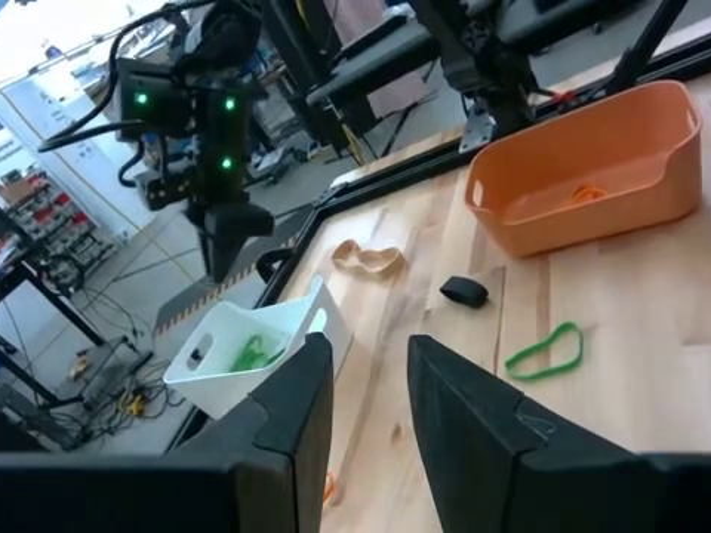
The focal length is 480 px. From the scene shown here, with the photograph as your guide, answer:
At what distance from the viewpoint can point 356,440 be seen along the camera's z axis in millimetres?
432

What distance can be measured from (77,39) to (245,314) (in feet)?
17.885

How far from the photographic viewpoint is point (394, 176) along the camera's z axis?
0.831 metres

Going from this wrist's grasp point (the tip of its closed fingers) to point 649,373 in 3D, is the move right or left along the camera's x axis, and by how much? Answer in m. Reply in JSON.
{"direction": "right", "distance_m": 0.199}

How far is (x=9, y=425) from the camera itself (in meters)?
2.199

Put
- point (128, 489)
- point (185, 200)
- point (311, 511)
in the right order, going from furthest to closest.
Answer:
point (185, 200) → point (311, 511) → point (128, 489)

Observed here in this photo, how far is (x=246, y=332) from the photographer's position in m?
0.633

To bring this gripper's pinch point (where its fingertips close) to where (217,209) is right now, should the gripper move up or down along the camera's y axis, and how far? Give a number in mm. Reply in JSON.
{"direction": "up", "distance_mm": 75}

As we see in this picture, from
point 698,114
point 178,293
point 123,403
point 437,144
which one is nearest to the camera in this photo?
point 698,114

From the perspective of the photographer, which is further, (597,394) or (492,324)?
(492,324)

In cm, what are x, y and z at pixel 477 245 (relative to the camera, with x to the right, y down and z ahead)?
(14.2, -2.5, 57.4)

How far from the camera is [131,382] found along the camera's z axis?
294.4 cm

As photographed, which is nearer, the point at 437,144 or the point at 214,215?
the point at 214,215

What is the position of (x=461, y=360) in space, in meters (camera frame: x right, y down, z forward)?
(0.020, 0.018, 0.091)

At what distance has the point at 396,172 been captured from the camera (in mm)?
858

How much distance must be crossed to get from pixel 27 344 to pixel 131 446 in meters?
2.091

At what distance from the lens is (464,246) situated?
586 mm

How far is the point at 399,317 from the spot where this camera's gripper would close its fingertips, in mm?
438

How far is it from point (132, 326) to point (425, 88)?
9.633 ft

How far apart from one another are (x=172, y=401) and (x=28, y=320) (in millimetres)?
2168

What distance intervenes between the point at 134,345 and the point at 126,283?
4.580 feet

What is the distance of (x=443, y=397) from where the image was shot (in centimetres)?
8.2

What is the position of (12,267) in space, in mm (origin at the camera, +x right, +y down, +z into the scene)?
(-2082, 5, 2771)

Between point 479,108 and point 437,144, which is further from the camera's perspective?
point 437,144

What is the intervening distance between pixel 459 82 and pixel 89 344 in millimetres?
3749

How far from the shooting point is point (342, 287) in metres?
0.662

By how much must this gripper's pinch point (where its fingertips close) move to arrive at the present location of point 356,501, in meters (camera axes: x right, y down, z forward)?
(-0.003, 0.167, 0.271)
